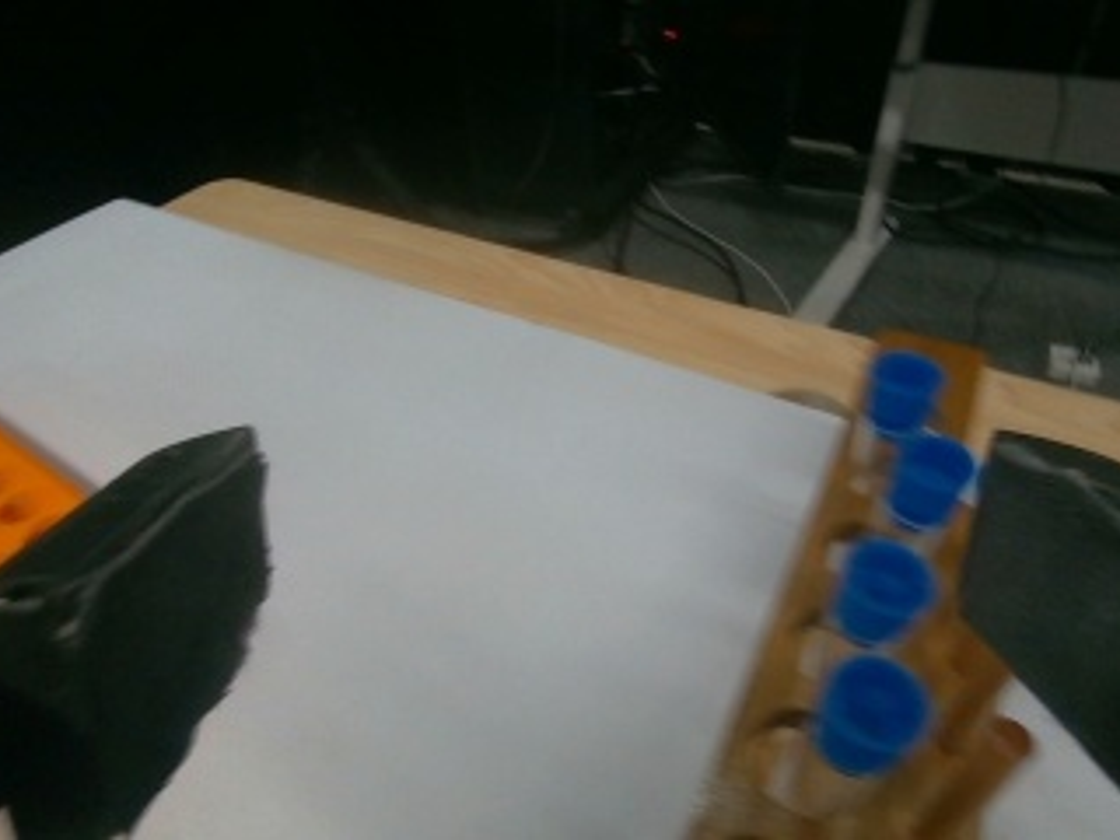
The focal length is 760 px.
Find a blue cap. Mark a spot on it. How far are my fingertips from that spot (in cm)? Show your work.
Where the fingertips would meet: at (594, 463), depth: about 11.2 cm
Blue cap: at (873, 708), depth: about 12.6 cm
Ahead = object depth - fingertip depth = 12.6 - 11.2 = 1.4 cm
Right of the fingertips: about 4.8 cm
Down from the fingertips: about 4.2 cm
Total distance = sqrt(ahead^2 + right^2 + down^2) = sqrt(1.4^2 + 4.8^2 + 4.2^2) = 6.5 cm
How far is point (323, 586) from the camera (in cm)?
30.6
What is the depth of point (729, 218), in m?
1.820
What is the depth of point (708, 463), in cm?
34.3
